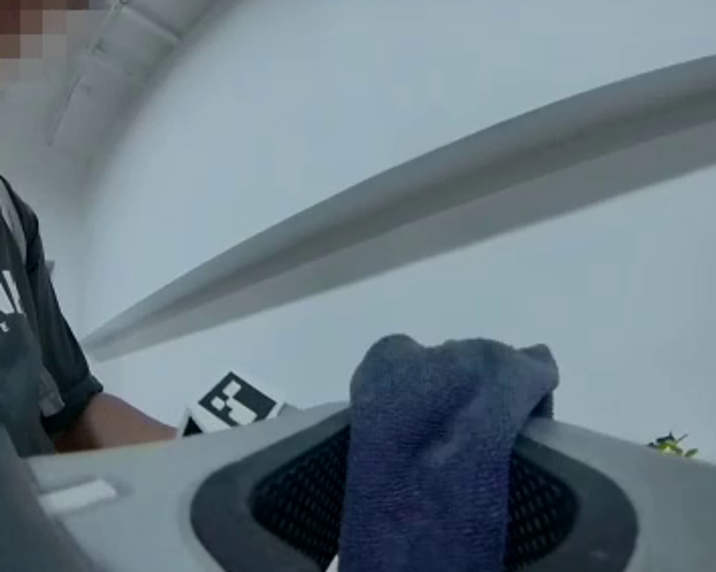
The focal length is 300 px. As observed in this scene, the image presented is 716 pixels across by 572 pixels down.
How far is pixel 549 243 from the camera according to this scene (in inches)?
20.56

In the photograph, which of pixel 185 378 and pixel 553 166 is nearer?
pixel 553 166

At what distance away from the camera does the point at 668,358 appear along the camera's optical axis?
379 millimetres

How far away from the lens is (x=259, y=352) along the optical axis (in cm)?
96.5

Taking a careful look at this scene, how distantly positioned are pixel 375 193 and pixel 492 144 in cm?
27.4

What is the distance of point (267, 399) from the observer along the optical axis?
0.867 feet

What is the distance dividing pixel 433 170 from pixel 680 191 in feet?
1.701

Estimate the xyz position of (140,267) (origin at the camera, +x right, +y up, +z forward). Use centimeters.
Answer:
(-94.7, 6.2, 123.9)

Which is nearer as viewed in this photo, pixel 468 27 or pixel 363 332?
pixel 468 27

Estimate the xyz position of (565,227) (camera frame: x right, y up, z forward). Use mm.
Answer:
(407, 113, 505)

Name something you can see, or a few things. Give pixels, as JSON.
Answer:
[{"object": "cloth", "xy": [437, 451]}]

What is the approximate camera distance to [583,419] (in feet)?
1.522

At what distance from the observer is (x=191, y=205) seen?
1.006 metres

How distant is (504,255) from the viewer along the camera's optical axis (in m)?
0.574

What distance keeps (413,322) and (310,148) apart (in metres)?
0.476

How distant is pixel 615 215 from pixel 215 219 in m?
1.035

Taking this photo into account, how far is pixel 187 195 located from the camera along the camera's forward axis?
3.395ft

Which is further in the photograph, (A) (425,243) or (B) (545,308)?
(A) (425,243)
